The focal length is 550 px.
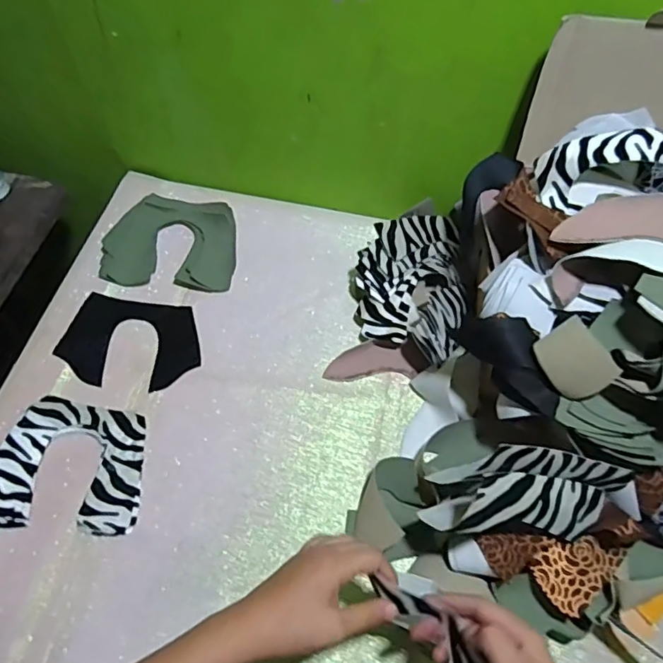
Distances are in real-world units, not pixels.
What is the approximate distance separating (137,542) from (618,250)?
20.59 inches

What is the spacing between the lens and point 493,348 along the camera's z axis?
502 mm

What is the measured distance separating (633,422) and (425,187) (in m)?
0.39

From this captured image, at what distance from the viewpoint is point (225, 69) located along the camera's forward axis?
0.63 meters

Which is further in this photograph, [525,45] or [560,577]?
[525,45]

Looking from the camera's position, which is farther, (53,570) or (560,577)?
(53,570)

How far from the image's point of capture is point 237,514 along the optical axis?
1.853ft

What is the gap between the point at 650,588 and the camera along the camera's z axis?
0.47 m

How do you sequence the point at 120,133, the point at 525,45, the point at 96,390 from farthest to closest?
1. the point at 120,133
2. the point at 96,390
3. the point at 525,45

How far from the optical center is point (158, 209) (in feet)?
2.41

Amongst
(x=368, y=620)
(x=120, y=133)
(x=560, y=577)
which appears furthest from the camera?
(x=120, y=133)

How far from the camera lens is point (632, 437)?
0.44 metres

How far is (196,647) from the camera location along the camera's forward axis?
36.7 cm

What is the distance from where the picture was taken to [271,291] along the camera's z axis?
2.285 ft

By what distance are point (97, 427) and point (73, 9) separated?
0.45 meters

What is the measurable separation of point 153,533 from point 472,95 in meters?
0.56

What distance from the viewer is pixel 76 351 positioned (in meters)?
0.64

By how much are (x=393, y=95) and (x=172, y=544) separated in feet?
1.73

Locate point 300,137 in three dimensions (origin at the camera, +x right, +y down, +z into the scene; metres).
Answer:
(-0.038, -0.239, 0.685)

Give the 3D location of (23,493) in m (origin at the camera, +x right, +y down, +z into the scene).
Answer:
(-0.308, 0.162, 0.555)

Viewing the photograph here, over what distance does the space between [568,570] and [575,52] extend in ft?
1.50

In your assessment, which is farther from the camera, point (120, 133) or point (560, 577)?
point (120, 133)

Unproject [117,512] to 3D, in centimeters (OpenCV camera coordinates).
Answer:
(-21.4, 18.1, 55.6)
